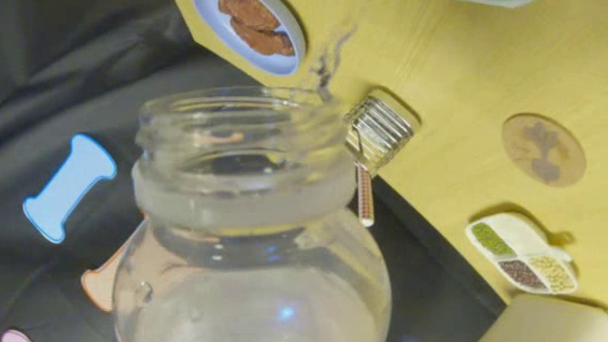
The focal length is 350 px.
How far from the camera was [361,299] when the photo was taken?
0.074 metres

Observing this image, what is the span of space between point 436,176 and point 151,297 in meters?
0.452

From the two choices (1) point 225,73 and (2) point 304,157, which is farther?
(1) point 225,73

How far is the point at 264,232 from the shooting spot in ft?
0.213

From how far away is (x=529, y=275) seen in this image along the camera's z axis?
38.3 centimetres

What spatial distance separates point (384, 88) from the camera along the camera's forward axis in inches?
16.09

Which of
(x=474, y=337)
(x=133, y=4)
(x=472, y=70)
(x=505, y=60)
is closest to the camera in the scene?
(x=505, y=60)

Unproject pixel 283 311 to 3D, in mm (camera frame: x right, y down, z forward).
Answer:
(-4, 32, 66)

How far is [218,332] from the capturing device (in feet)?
0.207

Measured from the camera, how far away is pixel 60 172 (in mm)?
716

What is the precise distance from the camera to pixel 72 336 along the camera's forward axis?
60.5 centimetres

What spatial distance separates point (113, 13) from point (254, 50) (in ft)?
1.968

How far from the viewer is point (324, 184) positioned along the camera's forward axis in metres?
0.068

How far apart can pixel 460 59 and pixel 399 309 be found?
22.98 inches

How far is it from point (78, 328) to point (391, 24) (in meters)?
0.882

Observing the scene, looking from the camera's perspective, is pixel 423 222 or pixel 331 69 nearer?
pixel 331 69

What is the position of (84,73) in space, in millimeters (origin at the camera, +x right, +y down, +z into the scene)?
(-550, -323, 764)

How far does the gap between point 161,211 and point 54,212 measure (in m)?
0.851

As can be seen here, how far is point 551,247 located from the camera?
315 millimetres

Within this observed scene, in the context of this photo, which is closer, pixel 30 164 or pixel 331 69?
pixel 331 69

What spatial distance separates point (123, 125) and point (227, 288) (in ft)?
2.626

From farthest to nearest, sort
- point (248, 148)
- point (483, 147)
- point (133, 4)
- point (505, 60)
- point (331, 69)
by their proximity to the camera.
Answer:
point (133, 4) → point (331, 69) → point (483, 147) → point (505, 60) → point (248, 148)

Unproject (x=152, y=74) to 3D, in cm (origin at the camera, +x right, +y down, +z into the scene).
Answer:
(-34.7, -27.8, 76.2)
